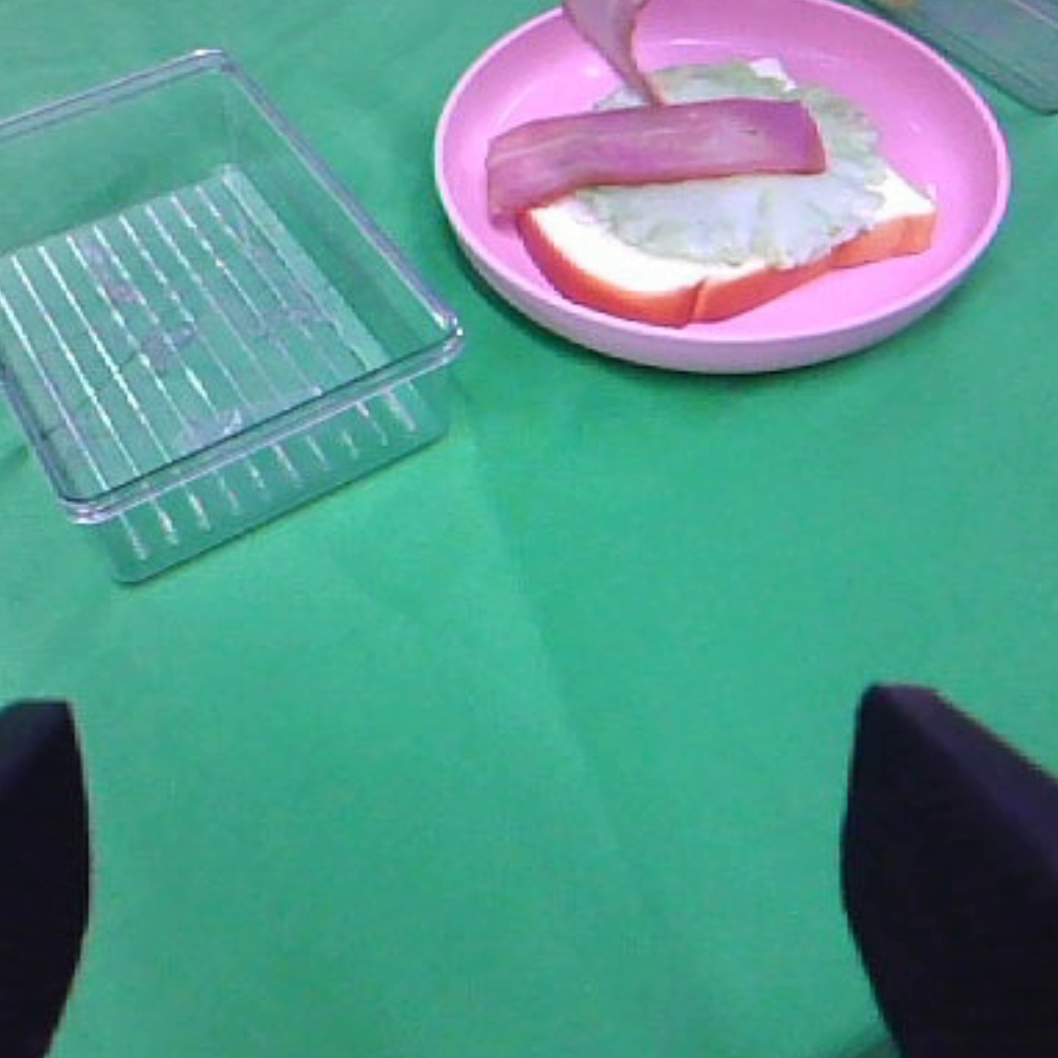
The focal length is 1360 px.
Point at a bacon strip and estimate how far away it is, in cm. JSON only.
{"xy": [727, 137], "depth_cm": 51.0}
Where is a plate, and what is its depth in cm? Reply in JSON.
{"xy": [535, 73], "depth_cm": 56.6}
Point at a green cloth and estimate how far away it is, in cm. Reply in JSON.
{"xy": [469, 760], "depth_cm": 38.7}
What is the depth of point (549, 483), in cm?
45.0
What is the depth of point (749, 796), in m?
0.377
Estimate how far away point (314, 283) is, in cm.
51.6
